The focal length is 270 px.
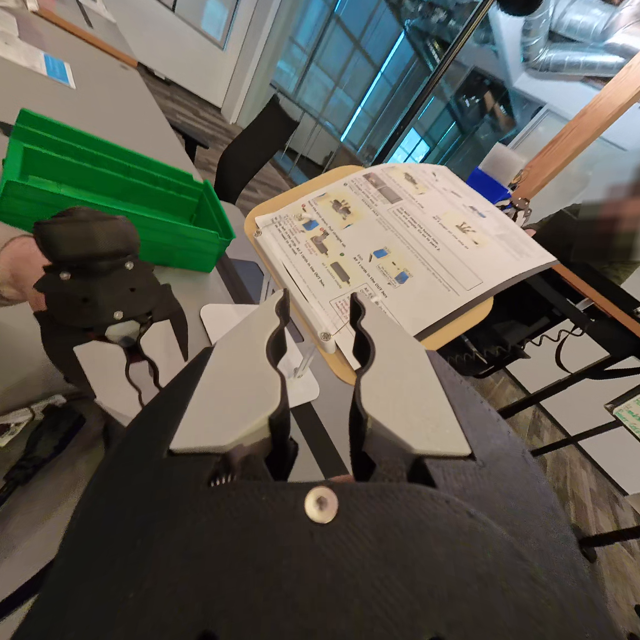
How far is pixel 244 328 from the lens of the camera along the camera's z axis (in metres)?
0.103

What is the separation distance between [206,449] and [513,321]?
2.094 m

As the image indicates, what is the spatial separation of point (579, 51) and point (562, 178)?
1.049m

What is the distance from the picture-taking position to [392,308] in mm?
343

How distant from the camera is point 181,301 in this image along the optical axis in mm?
460

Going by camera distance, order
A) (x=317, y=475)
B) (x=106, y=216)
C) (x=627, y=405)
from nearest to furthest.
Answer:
(x=106, y=216) < (x=317, y=475) < (x=627, y=405)

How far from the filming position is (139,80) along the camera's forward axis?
1273mm

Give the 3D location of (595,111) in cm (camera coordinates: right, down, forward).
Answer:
(183.8, -139.5, 179.3)

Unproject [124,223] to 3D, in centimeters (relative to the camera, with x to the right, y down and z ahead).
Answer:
(-11.2, -5.5, 15.4)

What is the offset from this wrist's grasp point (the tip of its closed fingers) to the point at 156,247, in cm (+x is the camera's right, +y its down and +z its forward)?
(-27.5, -10.8, 29.8)

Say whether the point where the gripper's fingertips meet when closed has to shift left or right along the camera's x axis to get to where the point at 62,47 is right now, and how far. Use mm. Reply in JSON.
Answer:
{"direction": "left", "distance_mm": 984}

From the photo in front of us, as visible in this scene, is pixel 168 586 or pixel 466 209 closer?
pixel 168 586

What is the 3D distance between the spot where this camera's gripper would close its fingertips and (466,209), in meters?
0.415

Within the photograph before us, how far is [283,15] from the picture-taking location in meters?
3.848

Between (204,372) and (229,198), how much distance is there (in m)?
1.299

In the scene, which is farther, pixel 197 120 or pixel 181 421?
pixel 197 120

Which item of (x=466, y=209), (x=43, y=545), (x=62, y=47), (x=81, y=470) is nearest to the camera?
(x=43, y=545)

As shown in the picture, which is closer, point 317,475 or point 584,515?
point 317,475

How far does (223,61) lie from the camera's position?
4.101m

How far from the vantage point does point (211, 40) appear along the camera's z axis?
388.7 cm

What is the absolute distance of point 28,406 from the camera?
264 mm

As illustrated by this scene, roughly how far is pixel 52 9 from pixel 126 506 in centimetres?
205.1

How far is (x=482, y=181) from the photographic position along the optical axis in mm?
1338

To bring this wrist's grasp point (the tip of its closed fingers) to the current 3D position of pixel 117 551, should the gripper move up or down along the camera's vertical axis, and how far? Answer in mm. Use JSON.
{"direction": "down", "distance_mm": 55}

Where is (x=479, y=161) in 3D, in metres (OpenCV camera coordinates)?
(2.240, -2.217, 3.763)

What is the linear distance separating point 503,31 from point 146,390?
401.6 cm

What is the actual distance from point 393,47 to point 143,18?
4040 millimetres
